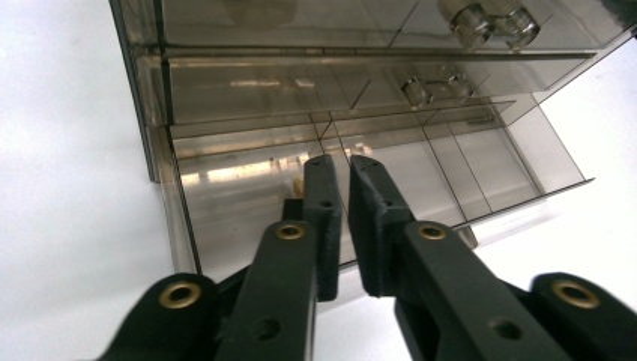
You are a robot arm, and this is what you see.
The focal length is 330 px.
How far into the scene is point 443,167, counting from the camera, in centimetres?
~19.5 cm.

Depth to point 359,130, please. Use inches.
~7.1 in.

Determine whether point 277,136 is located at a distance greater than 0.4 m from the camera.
No.

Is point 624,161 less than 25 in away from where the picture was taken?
Yes.

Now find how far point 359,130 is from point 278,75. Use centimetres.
~8.4 cm.

